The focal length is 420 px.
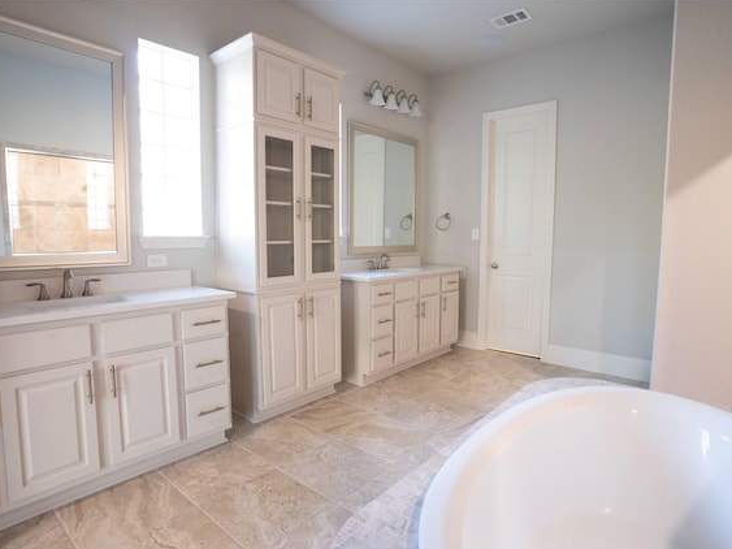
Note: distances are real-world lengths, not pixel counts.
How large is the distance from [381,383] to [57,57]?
2.88 m

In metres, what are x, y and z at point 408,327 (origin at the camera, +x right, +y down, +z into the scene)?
(0.37, 0.45, 3.62)

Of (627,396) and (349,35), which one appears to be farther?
(349,35)

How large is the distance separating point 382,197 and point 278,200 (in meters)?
1.52

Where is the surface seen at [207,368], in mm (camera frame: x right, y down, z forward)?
(-863, 513, 2307)

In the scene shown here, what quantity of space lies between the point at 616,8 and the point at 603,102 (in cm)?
68

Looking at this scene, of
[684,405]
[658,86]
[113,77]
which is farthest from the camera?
[658,86]

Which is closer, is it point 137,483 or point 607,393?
point 607,393

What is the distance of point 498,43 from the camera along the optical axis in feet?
12.1

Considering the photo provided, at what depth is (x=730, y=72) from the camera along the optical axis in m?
2.23

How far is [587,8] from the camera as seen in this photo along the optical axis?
3.12 metres

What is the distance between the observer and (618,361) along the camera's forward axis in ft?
11.7

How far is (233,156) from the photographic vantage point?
265cm

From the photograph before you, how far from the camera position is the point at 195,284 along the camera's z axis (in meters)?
2.73

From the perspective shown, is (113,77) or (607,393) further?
(113,77)

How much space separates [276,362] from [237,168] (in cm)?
124

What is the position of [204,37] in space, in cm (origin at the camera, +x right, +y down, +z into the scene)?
(-102, -150, 267)

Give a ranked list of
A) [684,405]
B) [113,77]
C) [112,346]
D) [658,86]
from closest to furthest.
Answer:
[684,405] → [112,346] → [113,77] → [658,86]

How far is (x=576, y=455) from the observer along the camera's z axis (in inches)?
61.7

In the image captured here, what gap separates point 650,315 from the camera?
3.38 m

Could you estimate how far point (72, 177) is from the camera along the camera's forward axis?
85.3 inches

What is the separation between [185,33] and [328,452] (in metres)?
2.62

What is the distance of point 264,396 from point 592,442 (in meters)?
1.82
